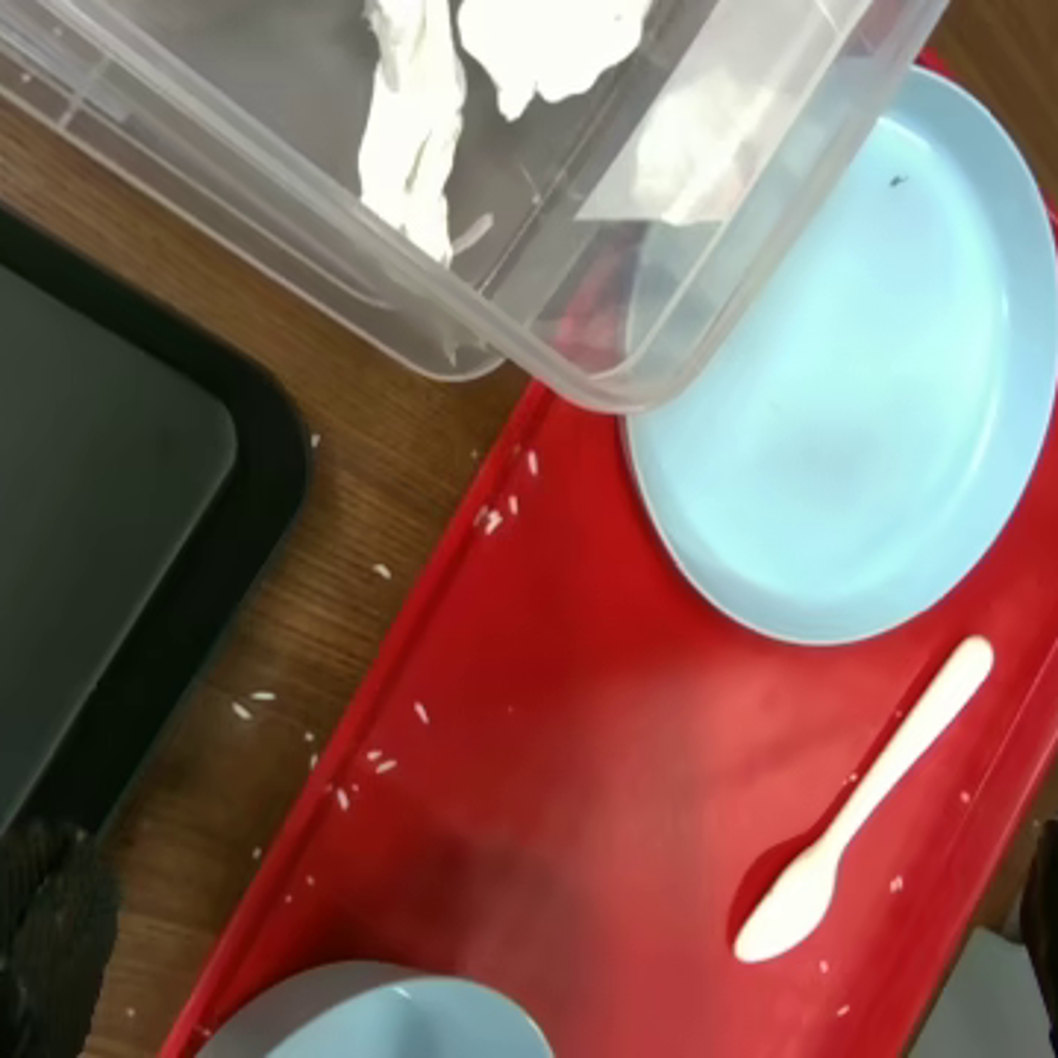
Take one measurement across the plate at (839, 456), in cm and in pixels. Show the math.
True span ≈ 18.2 cm
Opposite edges: (714, 600), (1042, 197)
Span in pixels = √((1042 - 714)² + (600 - 197)²) = 520 px
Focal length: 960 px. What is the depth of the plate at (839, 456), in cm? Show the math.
Distance = focal length · true span / span in pixels = 960 · 18.2 / 520 = 33.6 cm
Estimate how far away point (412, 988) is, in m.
0.250
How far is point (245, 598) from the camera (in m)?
0.249
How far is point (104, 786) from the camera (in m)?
0.243
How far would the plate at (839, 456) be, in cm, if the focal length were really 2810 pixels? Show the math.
Distance = focal length · true span / span in pixels = 2810 · 18.2 / 520 = 98.3 cm
